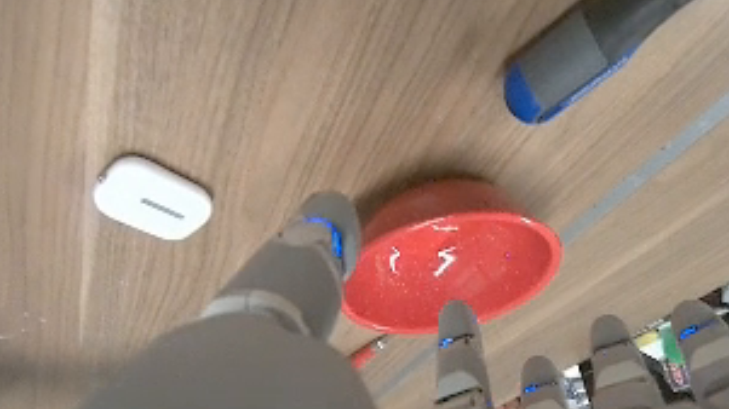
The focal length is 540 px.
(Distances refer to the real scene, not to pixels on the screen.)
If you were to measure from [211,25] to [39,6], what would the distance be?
0.07 m

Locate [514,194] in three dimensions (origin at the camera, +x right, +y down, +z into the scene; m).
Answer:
(0.112, -0.005, 0.398)

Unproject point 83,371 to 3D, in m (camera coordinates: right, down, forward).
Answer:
(-0.290, 0.161, 0.558)

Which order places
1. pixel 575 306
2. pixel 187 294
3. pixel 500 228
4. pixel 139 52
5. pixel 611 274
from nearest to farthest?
pixel 139 52 → pixel 500 228 → pixel 187 294 → pixel 611 274 → pixel 575 306

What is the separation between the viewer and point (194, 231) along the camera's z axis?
0.39 meters

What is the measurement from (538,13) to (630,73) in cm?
7.8

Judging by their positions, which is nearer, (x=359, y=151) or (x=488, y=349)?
(x=359, y=151)

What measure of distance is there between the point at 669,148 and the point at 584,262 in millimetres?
143

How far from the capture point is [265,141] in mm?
333

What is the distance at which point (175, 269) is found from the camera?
0.43 m

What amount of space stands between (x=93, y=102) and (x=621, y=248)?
424mm

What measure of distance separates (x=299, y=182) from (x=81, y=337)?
287mm

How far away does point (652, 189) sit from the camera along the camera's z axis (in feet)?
1.35

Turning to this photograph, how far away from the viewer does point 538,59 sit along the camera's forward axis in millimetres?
278

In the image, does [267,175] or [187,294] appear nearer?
[267,175]

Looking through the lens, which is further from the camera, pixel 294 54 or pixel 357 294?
pixel 357 294

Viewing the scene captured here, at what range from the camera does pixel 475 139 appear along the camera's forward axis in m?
0.35

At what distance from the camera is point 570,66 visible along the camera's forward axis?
27.0 cm

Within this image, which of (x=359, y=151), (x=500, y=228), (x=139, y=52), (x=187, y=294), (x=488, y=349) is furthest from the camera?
(x=488, y=349)

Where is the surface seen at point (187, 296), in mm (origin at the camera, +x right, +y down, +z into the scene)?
(-149, 74, 463)

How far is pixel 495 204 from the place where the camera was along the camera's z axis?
329 millimetres

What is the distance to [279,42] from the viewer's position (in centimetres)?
28.3

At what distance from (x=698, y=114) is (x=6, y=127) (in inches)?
16.08
